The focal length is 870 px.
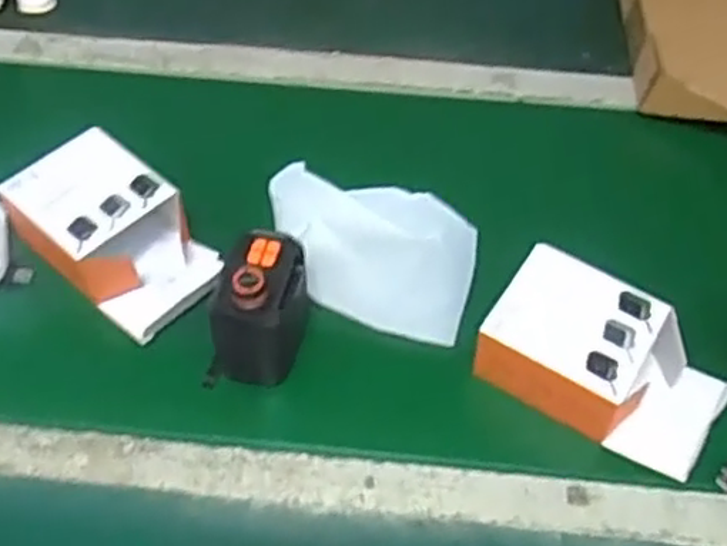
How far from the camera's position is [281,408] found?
0.69m

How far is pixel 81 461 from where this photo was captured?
61.8 cm

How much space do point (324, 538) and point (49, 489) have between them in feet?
0.64

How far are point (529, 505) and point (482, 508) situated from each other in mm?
33

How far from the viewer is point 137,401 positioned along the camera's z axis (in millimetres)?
698

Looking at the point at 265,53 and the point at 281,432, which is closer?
the point at 281,432

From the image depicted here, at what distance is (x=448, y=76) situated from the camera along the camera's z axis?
0.86 metres

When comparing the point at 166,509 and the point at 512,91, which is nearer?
the point at 166,509

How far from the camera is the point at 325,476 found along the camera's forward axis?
615 millimetres

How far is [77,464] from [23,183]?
23.4 cm

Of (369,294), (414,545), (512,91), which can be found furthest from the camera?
(512,91)

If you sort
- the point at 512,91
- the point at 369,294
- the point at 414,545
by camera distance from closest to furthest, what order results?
the point at 414,545
the point at 369,294
the point at 512,91

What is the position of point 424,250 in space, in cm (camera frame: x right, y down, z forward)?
(4.9, -1.9, 70.0)

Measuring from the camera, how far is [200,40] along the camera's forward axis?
90.7 cm

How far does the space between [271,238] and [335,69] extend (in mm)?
310

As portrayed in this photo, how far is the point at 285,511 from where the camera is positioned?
1.957ft

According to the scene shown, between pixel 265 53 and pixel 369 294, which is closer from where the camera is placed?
pixel 369 294

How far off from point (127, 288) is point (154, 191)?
0.267 feet

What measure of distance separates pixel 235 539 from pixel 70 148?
354mm

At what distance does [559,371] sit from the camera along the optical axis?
23.70 inches

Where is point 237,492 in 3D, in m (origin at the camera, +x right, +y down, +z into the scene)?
(-0.087, 0.152, 0.607)

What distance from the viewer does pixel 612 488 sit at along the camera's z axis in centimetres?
61.1

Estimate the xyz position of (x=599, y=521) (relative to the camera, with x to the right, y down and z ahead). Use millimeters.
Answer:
(163, 171, 602)
